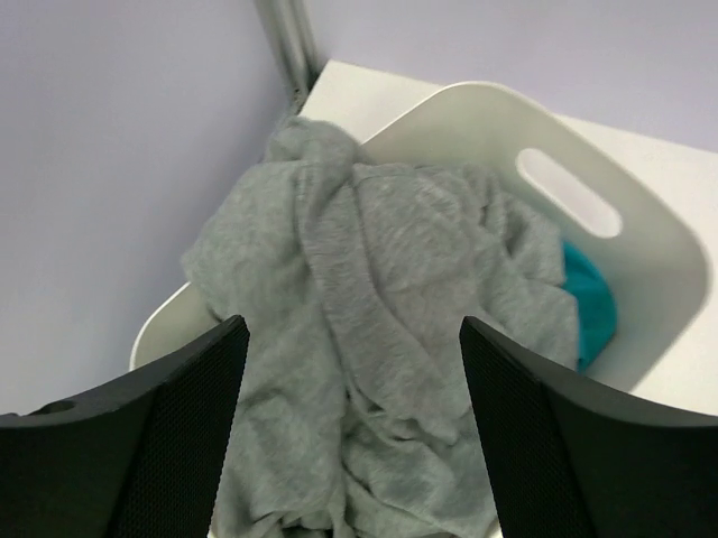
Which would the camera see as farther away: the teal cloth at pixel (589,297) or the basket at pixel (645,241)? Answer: The teal cloth
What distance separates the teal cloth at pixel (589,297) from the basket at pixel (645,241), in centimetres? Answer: Around 5.9 cm
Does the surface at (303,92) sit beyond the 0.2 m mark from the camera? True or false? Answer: True
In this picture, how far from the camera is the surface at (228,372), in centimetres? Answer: Around 12.6 cm
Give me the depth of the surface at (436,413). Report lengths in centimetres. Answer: Around 21.8 cm
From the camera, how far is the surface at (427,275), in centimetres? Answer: Around 22.3 cm
